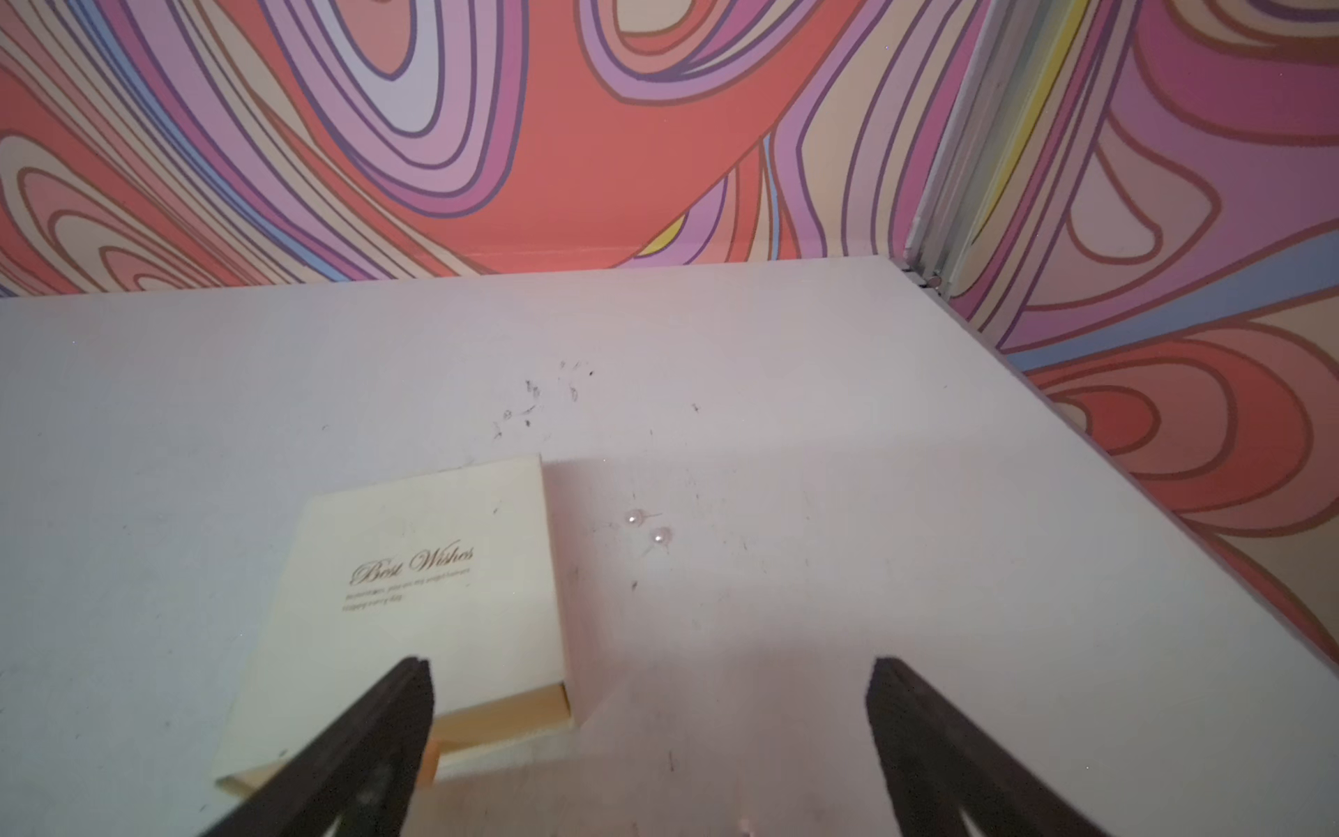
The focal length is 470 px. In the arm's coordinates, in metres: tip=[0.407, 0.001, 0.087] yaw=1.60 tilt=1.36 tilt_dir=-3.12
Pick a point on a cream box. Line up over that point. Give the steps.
Cream box: pixel (427, 600)
Spot straight below the gripper: (648, 801)
Offset right in the picture ~ -0.072 m
Offset up in the picture ~ 0.040 m
Picture right, in the arm's axes = (cos(yaw), sin(yaw)) = (cos(1.60), sin(1.60)) = (-0.029, 1.000)
Picture up, in the arm's axes = (-sin(yaw), cos(yaw)) = (-1.000, -0.029)
Move = offset right * picture right + offset up * picture up = -0.072 * (-0.029, 1.000) + 0.040 * (-1.000, -0.029) = (-0.038, -0.073) m
New position = tip + move = (0.407, 0.001) + (-0.038, -0.073) = (0.369, -0.072) m
Length of the move = sqrt((-0.038)**2 + (-0.073)**2) = 0.082 m
Lined up to begin with (within 0.02 m)? 0.082 >= 0.02, so no
